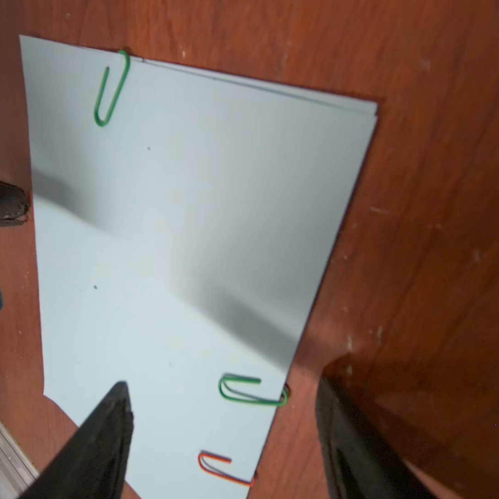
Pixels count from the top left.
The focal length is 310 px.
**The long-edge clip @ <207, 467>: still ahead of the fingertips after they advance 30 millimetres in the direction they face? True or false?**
false

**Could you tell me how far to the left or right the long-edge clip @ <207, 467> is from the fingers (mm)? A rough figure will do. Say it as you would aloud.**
nine millimetres to the left

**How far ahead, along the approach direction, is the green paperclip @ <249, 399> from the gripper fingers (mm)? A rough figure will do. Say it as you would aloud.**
eleven millimetres

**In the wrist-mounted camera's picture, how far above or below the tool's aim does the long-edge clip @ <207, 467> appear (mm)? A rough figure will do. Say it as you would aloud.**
sixty-two millimetres down

